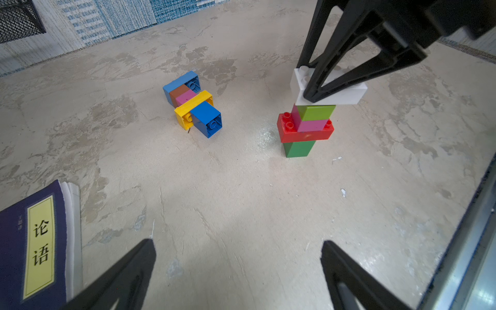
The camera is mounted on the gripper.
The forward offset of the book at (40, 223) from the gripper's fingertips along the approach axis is 7.6 cm.
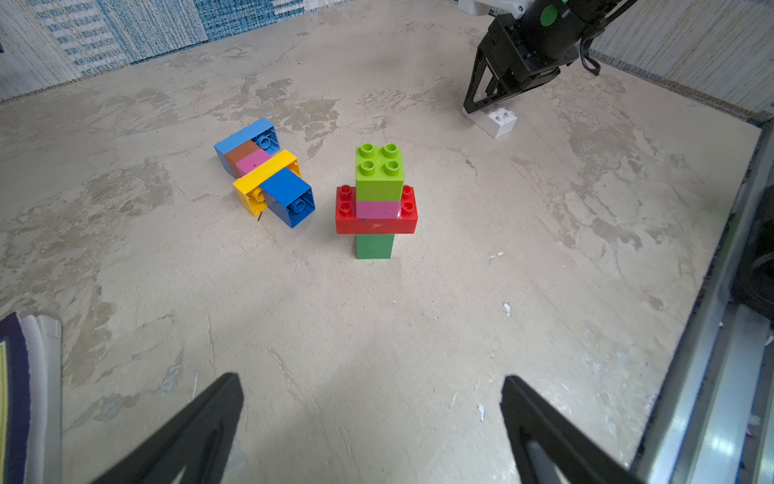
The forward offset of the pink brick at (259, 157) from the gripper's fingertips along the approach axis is 21.1 cm.
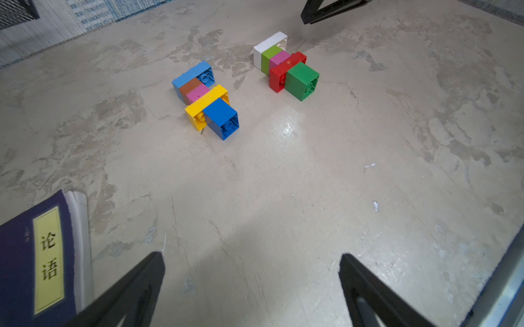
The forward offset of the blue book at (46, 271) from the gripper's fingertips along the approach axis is 5.2 cm.
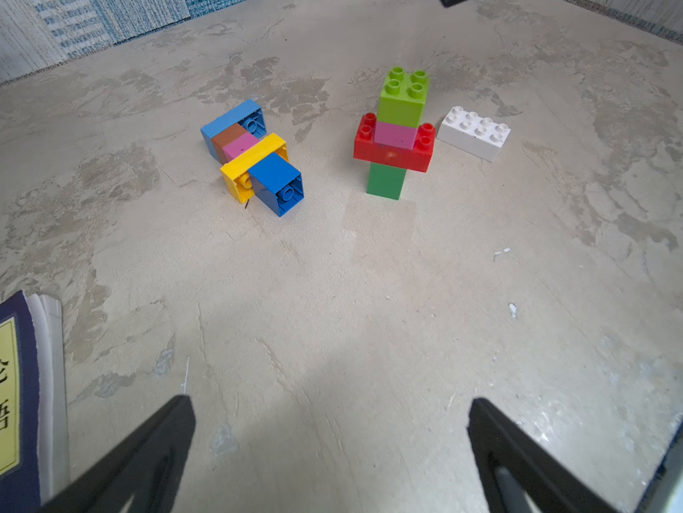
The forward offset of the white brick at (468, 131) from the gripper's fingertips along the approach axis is 25.2 cm.
